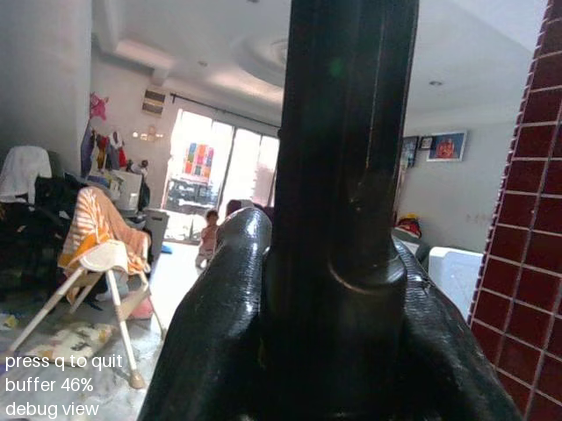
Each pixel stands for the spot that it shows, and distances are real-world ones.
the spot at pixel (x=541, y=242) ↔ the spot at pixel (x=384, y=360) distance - 50.3 centimeters.
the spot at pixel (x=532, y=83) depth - 46.9 centimeters.
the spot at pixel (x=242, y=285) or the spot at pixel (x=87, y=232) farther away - The spot at pixel (x=87, y=232).
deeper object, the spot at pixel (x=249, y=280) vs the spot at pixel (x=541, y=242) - The spot at pixel (x=541, y=242).
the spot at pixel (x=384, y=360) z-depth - 5.7 centimeters.
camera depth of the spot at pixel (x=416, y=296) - 6.3 centimeters.
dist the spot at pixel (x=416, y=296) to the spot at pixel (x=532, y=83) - 53.6 centimeters.
